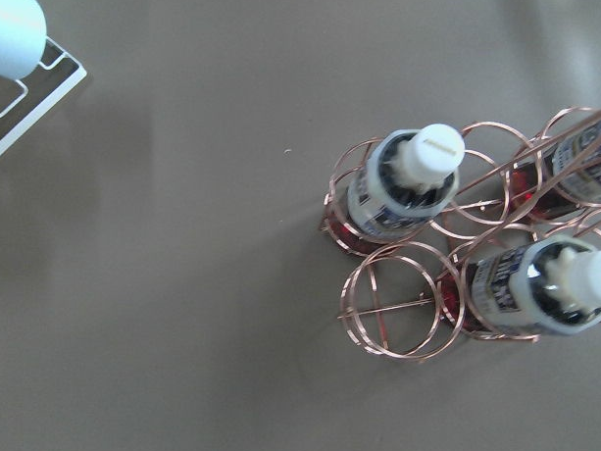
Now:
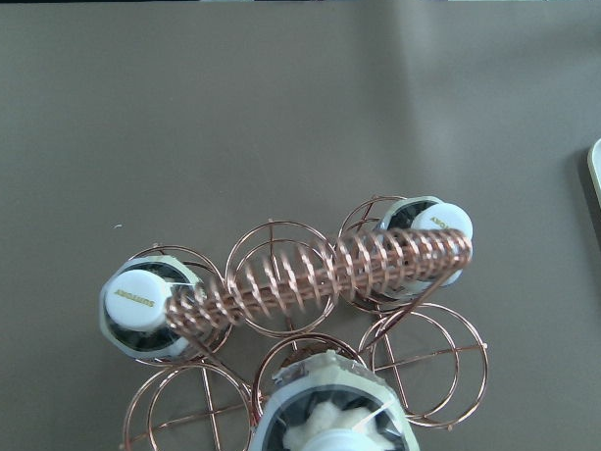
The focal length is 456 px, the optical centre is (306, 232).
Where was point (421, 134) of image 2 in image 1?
[578, 54]
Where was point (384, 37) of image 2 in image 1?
out of view
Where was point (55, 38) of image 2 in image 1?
out of view
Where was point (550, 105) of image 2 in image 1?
out of view
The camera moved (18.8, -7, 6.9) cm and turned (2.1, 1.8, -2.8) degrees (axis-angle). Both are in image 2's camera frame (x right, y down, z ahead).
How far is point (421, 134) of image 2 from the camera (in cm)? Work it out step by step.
Same point in image 1: (578, 54)
Lens distortion: small
With the camera's turn undone = (578, 54) rotated by (-2.1, -1.8, 2.8) degrees = (563, 89)
Shift in x = 563 − 421 = 142 px
Pixels from centre = 563 − 306 = 257 px
Depth = (focal length × move right − pixels from centre × move ahead) / shift = (456 × 18.8 − 257 × 6.9) / 142 = (8572.8 − 1773.3) / 142 = 6799.5 / 142 = 47.9 cm
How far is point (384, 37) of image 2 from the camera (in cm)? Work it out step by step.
Same point in image 1: out of view, so can't triangulate
Depth ≈ 49.6 cm
